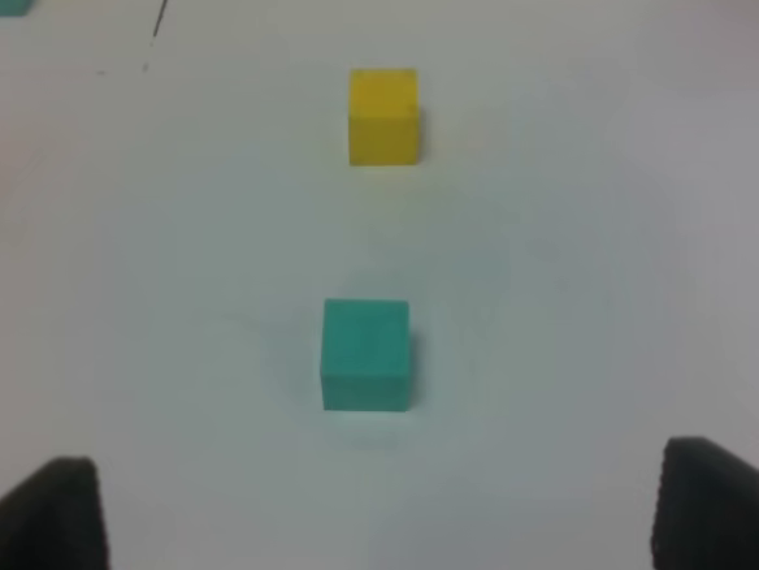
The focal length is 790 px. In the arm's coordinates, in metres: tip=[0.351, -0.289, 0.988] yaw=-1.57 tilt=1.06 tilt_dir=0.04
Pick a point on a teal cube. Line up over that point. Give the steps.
Teal cube: at (367, 353)
Going straight down, the gripper lands: below the image
Error right in the image ≈ 0.002 m
Error up in the image ≈ 0.148 m
Image right, in the arm's axes = (cos(yaw), sin(yaw)) = (cos(-1.57), sin(-1.57)) = (0.001, -1.000)
Image up, in the arm's axes = (-sin(yaw), cos(yaw)) = (1.000, 0.001)
Move = error right × image right + error up × image up = 0.002 × (0.001, -1.000) + 0.148 × (1.000, 0.001) = (0.148, -0.002) m
New position = tip + move = (0.351, -0.289) + (0.148, -0.002) = (0.499, -0.291) m
Length of the move = √(0.148² + (-0.002)²) = 0.148 m
Lined up to begin with (within 0.02 m)? 0.148 ≥ 0.02, so no
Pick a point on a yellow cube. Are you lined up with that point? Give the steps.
Yellow cube: at (385, 115)
Going straight down, the gripper lands: below the image
Error right in the image ≈ 0.017 m
Error up in the image ≈ 0.301 m
Image right, in the arm's axes = (cos(yaw), sin(yaw)) = (cos(-1.57), sin(-1.57)) = (0.001, -1.000)
Image up, in the arm's axes = (-sin(yaw), cos(yaw)) = (1.000, 0.001)
Move = error right × image right + error up × image up = 0.017 × (0.001, -1.000) + 0.301 × (1.000, 0.001) = (0.301, -0.017) m
New position = tip + move = (0.351, -0.289) + (0.301, -0.017) = (0.652, -0.306) m
Length of the move = √(0.301² + (-0.017)²) = 0.301 m
Lined up (within 0.02 m)? 0.301 ≥ 0.02, so no
